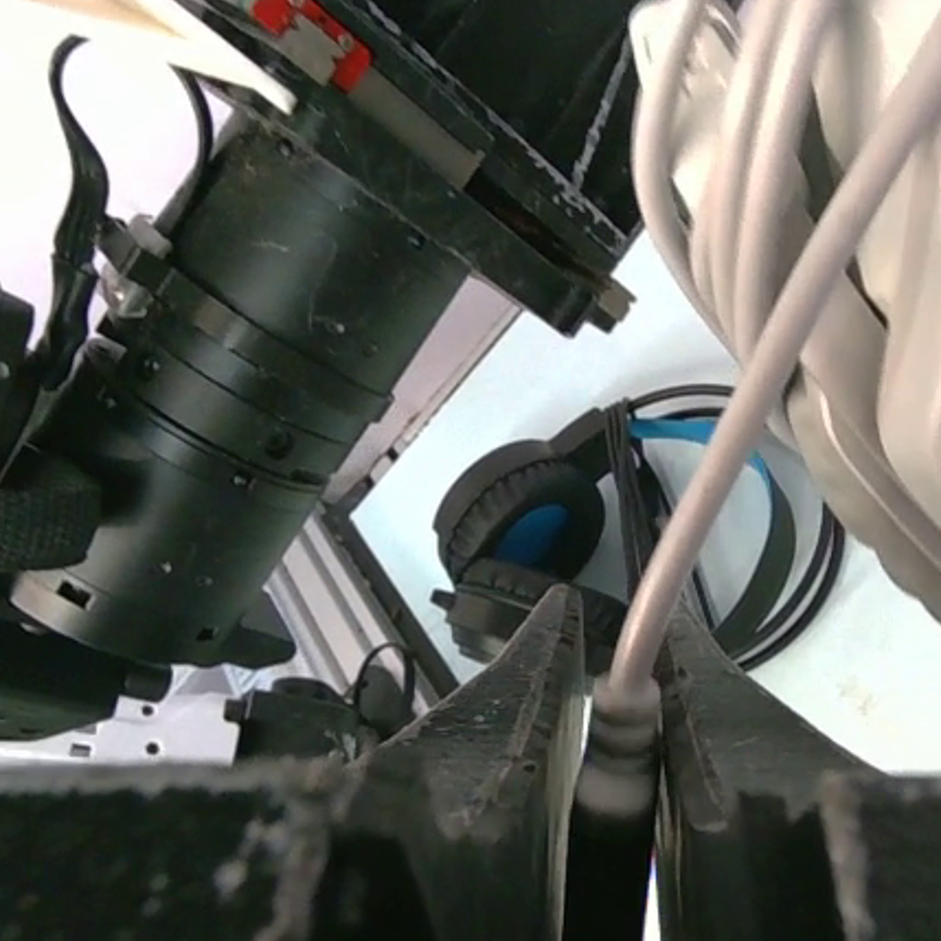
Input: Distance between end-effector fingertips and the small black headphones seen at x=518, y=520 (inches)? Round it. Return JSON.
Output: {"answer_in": 15}
